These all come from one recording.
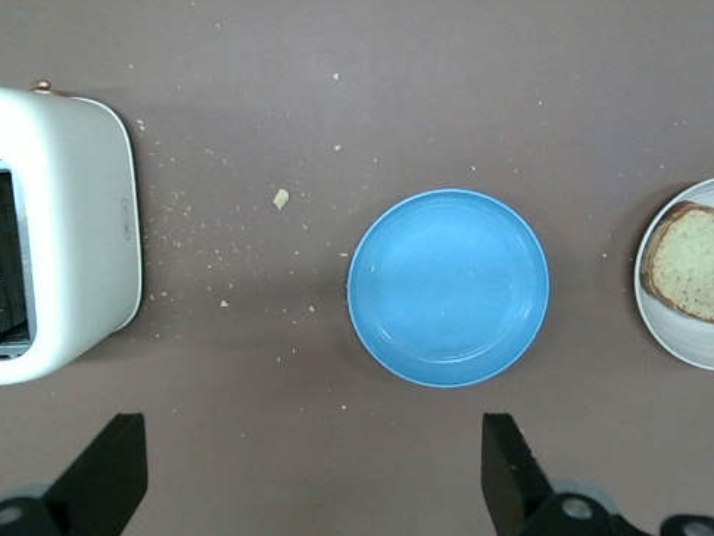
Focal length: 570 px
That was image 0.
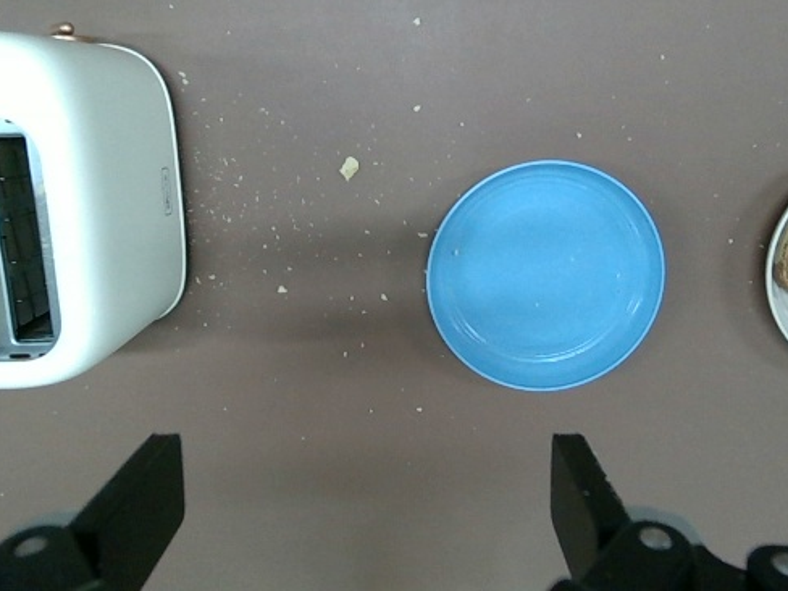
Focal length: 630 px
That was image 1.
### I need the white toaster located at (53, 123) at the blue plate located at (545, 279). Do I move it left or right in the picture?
right

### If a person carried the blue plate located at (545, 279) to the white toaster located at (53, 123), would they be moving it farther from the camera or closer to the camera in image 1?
closer

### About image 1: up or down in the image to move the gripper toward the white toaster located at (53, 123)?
up

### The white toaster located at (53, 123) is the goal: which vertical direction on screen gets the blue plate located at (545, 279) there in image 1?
up

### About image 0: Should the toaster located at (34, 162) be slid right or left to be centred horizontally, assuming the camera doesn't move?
right

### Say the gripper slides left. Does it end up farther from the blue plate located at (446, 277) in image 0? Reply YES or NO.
YES

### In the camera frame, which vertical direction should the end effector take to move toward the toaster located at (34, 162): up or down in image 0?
up

